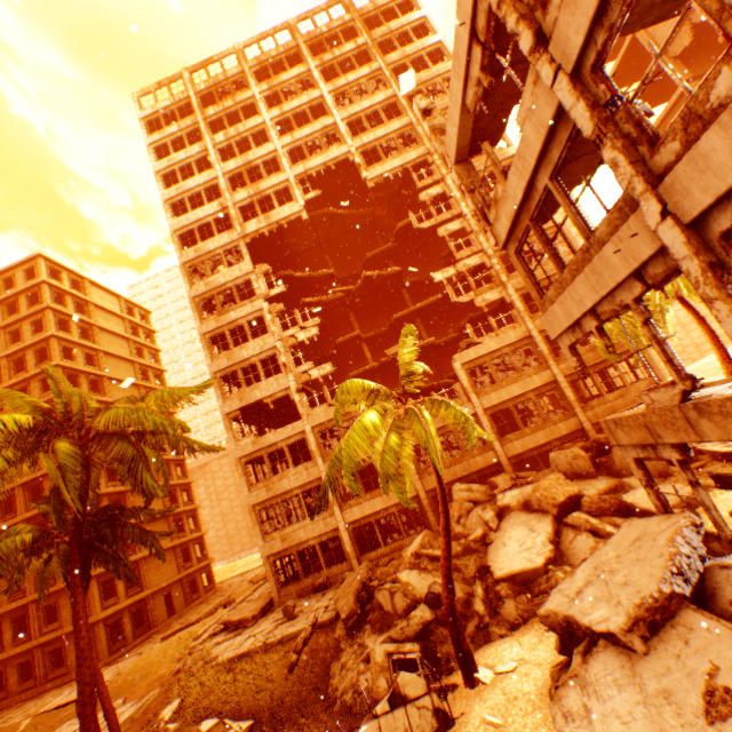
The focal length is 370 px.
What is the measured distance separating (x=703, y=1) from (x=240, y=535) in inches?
2984

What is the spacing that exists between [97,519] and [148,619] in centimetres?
2695

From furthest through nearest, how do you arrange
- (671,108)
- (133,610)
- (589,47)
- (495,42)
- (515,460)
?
(133,610) → (671,108) → (515,460) → (495,42) → (589,47)

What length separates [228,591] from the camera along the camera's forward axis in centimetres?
3631

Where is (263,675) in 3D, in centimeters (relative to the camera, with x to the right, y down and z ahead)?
(-368, 1112, 1316)

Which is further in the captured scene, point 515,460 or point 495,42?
point 515,460

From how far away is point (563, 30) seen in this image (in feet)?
18.1

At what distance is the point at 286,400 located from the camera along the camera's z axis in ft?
90.7

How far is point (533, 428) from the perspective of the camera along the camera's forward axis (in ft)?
69.2

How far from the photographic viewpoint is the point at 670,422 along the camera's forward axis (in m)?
6.75

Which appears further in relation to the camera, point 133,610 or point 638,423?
point 133,610

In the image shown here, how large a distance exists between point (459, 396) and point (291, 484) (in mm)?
11516

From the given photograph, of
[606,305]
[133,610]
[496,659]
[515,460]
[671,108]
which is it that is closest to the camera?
[606,305]

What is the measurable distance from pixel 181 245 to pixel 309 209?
10814 millimetres

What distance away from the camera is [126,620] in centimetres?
2936

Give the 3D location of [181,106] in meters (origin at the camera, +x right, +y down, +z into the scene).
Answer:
(-15.65, -21.94, 31.00)

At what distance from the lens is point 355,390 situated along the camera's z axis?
10727 mm

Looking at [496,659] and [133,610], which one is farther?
[133,610]

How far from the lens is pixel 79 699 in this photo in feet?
30.3

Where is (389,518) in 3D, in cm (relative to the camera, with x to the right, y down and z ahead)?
(180, 1175, 2817)

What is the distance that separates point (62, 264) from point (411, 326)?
43542 mm

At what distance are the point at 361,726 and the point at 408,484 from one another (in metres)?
6.40

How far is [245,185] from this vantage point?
30.5 m
